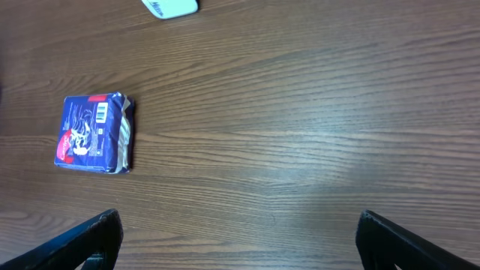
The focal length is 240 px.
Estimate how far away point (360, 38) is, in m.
0.335
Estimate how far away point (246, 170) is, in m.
0.362
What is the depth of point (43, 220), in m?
0.484
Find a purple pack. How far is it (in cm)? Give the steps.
Pixel: (94, 146)
Endpoints: (91, 171), (98, 95)
Size in the image = √((98 − 91)² + (171 − 95)²) = 76 px
Physical size ≈ 12.4 cm
Depth = focal length × physical size ÷ size in the image = 240 × 12.4 ÷ 76 = 39.2 cm
